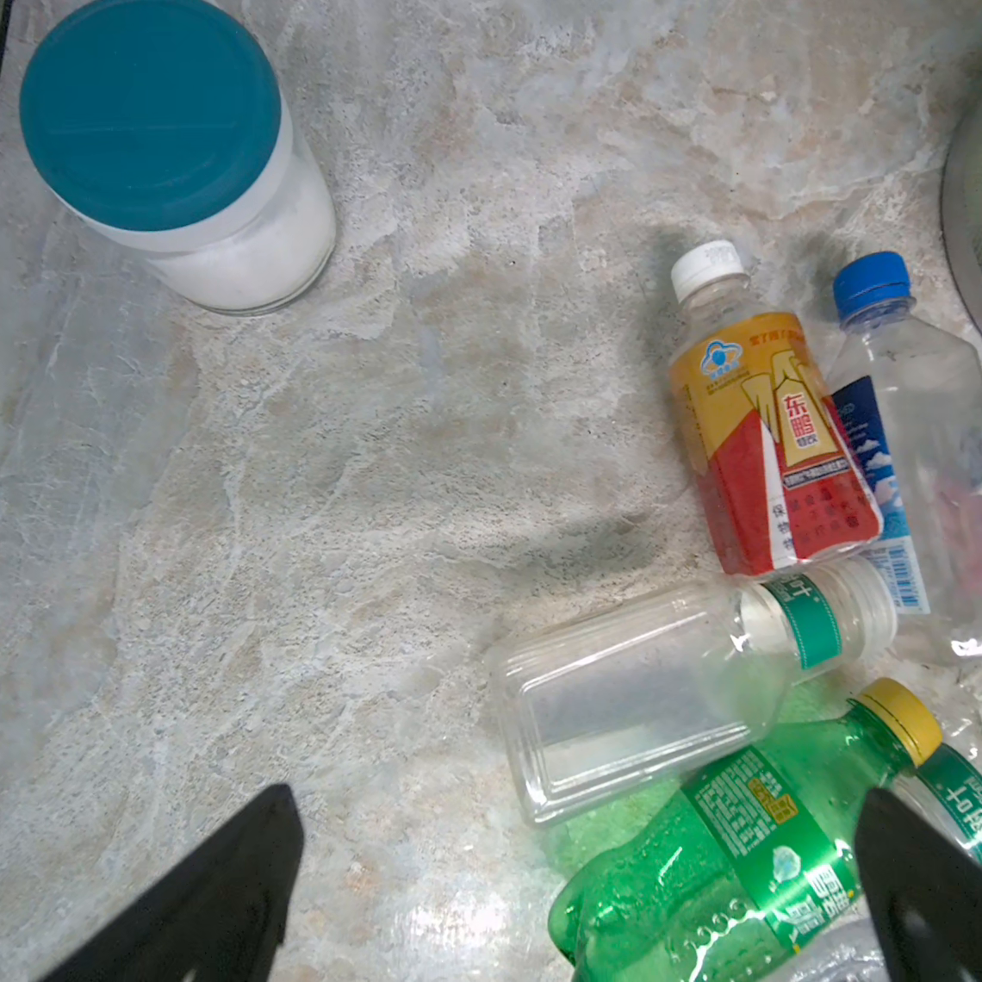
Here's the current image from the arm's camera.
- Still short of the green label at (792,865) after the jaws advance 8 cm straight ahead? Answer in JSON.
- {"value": false}
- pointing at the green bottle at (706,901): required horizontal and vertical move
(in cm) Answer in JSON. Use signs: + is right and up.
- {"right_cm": 4.5, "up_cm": -11.9}
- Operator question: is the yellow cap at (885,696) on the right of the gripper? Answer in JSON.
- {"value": true}
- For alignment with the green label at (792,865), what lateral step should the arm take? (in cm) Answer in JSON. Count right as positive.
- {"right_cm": 7.4}
